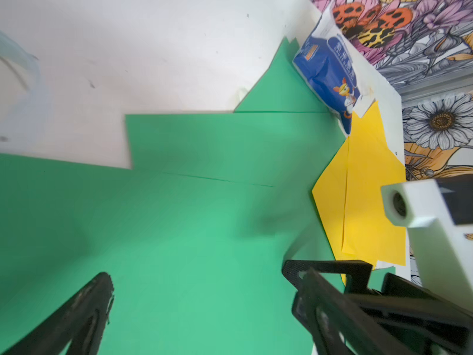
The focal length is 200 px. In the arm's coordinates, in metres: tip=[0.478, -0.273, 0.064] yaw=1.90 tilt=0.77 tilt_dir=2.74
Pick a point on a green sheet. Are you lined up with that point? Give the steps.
Green sheet: at (35, 223)
Spot straight below the gripper: (168, 253)
Offset right in the picture ≈ -0.073 m
Offset up in the picture ≈ 0.026 m
Picture right, in the arm's axes = (cos(yaw), sin(yaw)) = (cos(1.90), sin(1.90)) = (-0.323, 0.946)
Picture up, in the arm's axes = (-sin(yaw), cos(yaw)) = (-0.946, -0.323)
Move = offset right × picture right + offset up × picture up = -0.073 × (-0.323, 0.946) + 0.026 × (-0.946, -0.323) = (-0.001, -0.077) m
Goal = tip + move = (0.478, -0.273) + (-0.001, -0.077) = (0.477, -0.350) m
Distance to move = √((-0.001)² + (-0.077)²) = 0.077 m
Lined up (within 0.02 m)? 0.077 ≥ 0.02, so no
